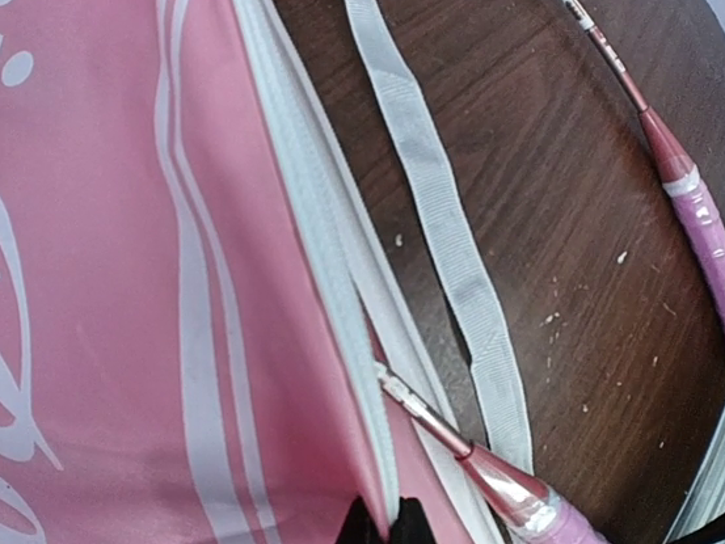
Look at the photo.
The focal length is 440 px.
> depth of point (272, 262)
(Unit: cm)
12.8 cm.
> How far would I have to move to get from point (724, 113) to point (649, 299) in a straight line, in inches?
8.8 in.
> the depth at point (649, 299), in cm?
20.1 cm.
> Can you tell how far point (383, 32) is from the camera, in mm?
151 mm.
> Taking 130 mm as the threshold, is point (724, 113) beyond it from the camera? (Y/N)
Y.
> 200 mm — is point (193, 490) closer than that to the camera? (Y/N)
Y.
